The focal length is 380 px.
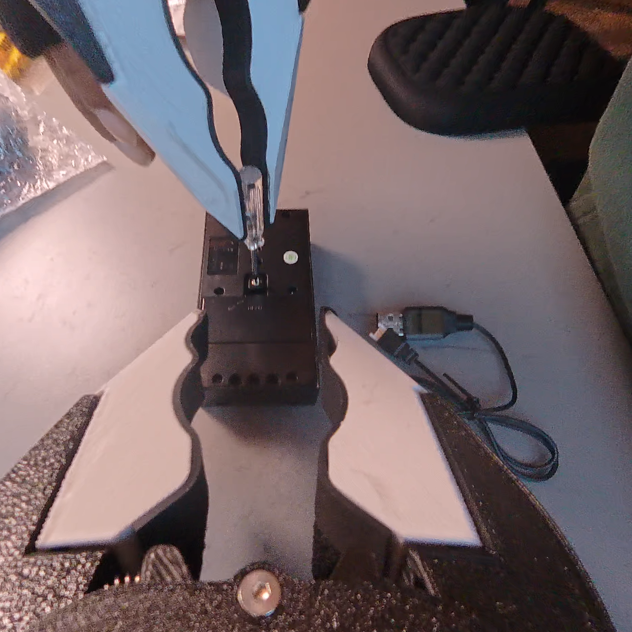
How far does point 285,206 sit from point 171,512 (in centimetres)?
21.1

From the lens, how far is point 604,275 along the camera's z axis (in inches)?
9.23

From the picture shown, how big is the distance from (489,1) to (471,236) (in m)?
0.95

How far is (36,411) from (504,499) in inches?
7.62

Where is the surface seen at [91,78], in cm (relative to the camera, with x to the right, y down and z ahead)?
(-6.8, -7.0, 11.3)

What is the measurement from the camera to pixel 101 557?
52 millimetres

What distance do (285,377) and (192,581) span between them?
0.361 feet

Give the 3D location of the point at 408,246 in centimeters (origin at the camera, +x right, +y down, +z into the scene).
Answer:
(5.3, -3.8, 23.7)

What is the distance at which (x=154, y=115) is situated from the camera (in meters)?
0.11

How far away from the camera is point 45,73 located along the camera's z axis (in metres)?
0.30

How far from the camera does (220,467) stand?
15.9 centimetres

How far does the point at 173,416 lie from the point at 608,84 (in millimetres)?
379

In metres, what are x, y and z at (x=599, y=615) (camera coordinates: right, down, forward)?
(0.040, 0.043, 0.055)

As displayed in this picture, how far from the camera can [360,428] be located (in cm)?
8.4

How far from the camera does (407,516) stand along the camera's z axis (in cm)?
6.5

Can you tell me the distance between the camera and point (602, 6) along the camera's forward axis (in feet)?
6.72

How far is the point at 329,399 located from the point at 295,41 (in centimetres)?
11.1

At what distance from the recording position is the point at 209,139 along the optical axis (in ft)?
0.40
